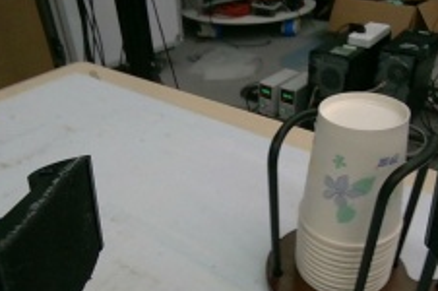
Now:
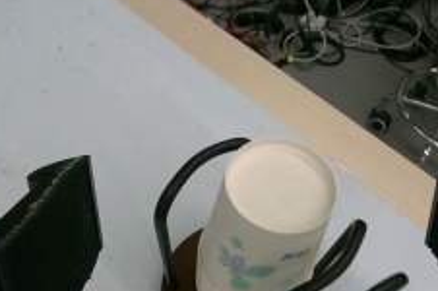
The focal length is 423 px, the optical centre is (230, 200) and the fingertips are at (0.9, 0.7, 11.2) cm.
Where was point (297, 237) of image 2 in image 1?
[388, 135]
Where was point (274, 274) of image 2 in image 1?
[373, 188]
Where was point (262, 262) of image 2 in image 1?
[363, 175]
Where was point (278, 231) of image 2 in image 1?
[374, 129]
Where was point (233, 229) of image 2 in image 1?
[334, 149]
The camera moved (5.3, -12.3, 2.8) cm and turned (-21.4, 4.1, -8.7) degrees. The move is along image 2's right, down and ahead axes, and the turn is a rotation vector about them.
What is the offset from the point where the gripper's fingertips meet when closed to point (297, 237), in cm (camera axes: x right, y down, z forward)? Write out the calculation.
Match in image 1: (388, 135)
Lens distortion: small
Without the rotation = (388, 135) rotated by (21.4, -4.1, 8.7) degrees = (393, -14)
Disparity in y = -14 − 237 = -251 px
Pixels from centre = -14 − 200 = -214 px
Depth = (focal length × move down − pixels from centre × move ahead) / disparity = (423 × (-12.3) − (-214) × 2.8) / (-251) = (-5202.9 − (-599.2)) / (-251) = -4603.7 / (-251) = 18.3 cm
Right of the camera = (x − centre x) × depth / focal length = (297 − 230) × 18.3 / 423 = 2.9 cm
Down from the camera = (y − centre y) × depth / focal length = (237 − 200) × 18.3 / 423 = 1.6 cm
Offset = (right, down, depth) − fingertips = (2.9, 1.6, 18.3) − (0.9, 0.7, 11.2) = (2.0, 0.9, 7.1) cm
Would closing now pinch that exact spot? no
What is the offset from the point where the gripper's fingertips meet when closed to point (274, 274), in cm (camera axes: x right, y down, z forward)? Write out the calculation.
Match in image 1: (373, 188)
Lens distortion: small
Without the rotation = (373, 188) rotated by (21.4, -4.1, 8.7) degrees = (362, 45)
Disparity in y = 45 − 274 = -229 px
Pixels from centre = 45 − 200 = -155 px
Depth = (focal length × move down − pixels from centre × move ahead) / disparity = (423 × (-12.3) − (-155) × 2.8) / (-229) = (-5202.9 − (-434)) / (-229) = -4768.9 / (-229) = 20.8 cm
Right of the camera = (x − centre x) × depth / focal length = (274 − 230) × 20.8 / 423 = 2.2 cm
Down from the camera = (y − centre y) × depth / focal length = (274 − 200) × 20.8 / 423 = 3.6 cm
Offset = (right, down, depth) − fingertips = (2.2, 3.6, 20.8) − (0.9, 0.7, 11.2) = (1.3, 2.9, 9.6) cm
Would closing now pinch that exact spot? no
